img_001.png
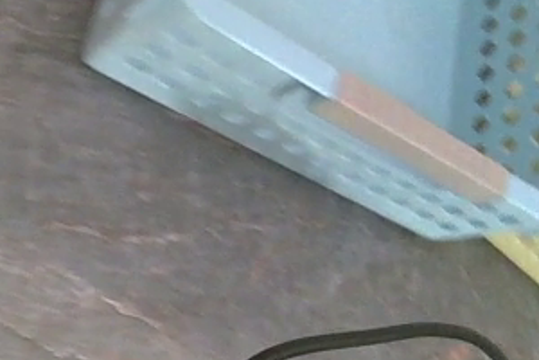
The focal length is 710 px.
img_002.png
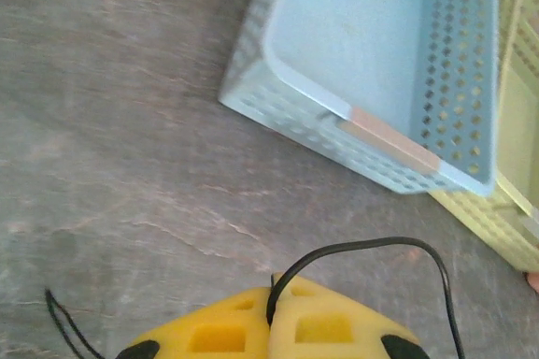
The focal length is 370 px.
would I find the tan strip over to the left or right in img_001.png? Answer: right
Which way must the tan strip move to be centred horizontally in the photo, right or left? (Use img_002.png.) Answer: left
